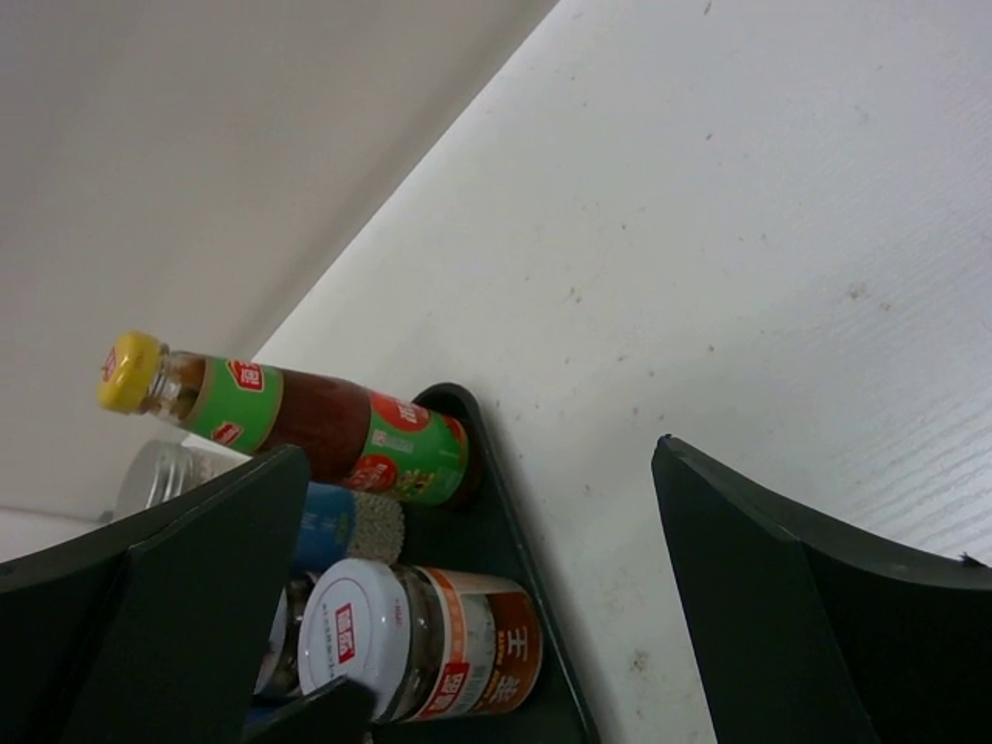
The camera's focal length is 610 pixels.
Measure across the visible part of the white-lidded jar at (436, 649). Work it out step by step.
Real span ≈ 10.6 cm
Edges: (299, 632), (541, 662)
Span in pixels = √((541 − 299)² + (662 − 632)²) = 244 px
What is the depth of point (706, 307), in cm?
28.2
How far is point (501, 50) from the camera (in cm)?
50.7
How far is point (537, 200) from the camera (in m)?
0.395
